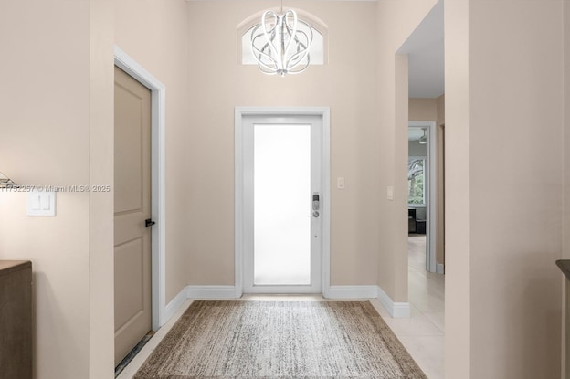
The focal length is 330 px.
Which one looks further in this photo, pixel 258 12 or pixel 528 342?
pixel 258 12

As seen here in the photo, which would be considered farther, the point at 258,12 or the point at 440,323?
the point at 258,12

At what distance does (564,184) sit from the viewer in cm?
157

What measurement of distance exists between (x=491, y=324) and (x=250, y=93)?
9.40ft

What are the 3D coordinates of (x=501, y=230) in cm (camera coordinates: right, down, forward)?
(105, 20, 159)

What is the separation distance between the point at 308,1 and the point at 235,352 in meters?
3.42

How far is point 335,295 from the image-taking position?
11.4 ft

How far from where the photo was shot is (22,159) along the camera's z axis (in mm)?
1351

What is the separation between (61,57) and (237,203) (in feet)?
7.49

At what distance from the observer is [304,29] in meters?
3.59

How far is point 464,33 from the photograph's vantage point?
163 centimetres

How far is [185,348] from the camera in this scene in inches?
95.3

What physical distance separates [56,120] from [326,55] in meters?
2.81

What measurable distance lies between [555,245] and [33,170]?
7.86 feet

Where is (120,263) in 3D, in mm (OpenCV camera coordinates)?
(-1127, 506, 2233)

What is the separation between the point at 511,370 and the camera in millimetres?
1604

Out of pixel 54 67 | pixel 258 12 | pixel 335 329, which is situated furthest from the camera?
pixel 258 12

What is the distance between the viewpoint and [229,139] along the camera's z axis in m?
3.48

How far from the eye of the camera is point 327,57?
11.4 ft

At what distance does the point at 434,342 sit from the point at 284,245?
1.69 m

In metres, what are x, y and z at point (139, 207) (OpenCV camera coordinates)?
(-1.13, 0.14, 2.52)

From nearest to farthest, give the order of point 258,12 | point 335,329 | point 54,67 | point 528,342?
1. point 54,67
2. point 528,342
3. point 335,329
4. point 258,12

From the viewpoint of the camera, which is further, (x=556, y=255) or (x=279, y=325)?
(x=279, y=325)
